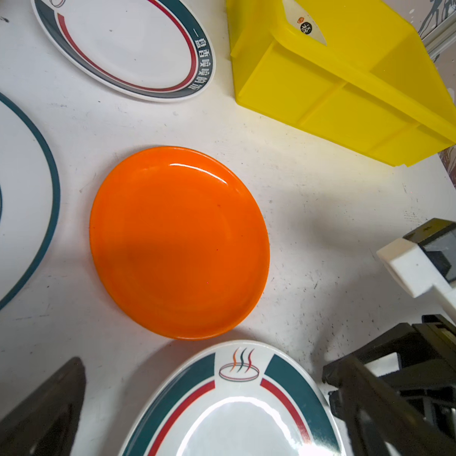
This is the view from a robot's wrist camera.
The horizontal direction the smooth yellow plastic bin at (x=360, y=91) must move in the image to reach the orange plate at (x=179, y=244) is left.
the green-rimmed plate at (x=240, y=402) is the destination; in depth from the camera, the smooth yellow plastic bin at (x=360, y=91) goes closer
Looking at the image, the smooth yellow plastic bin at (x=360, y=91) is positioned relative to the green-rimmed plate at (x=240, y=402) in this vertical direction: up.
From the camera's view, relative to the smooth yellow plastic bin at (x=360, y=91), the green-rimmed plate at (x=240, y=402) is on the left.
The way the orange plate at (x=179, y=244) must go, vertically in the frame, to land at the smooth yellow plastic bin at (x=360, y=91) is up.
